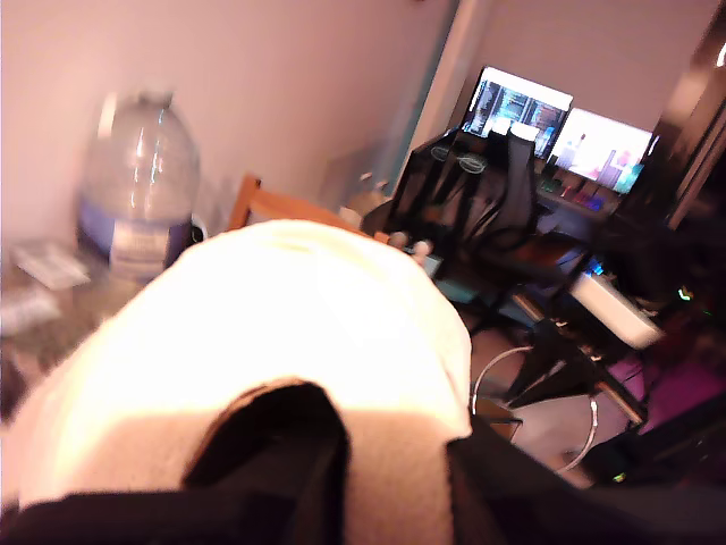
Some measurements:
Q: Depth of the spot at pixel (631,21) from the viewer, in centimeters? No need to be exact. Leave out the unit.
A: 282
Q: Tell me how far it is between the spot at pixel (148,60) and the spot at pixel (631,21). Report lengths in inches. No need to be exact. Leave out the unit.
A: 115
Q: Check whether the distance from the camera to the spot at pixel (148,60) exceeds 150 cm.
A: No
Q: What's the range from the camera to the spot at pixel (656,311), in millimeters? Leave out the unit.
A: 477
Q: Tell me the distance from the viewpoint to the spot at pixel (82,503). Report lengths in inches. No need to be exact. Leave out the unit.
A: 2
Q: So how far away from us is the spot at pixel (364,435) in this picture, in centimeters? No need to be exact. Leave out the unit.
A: 10
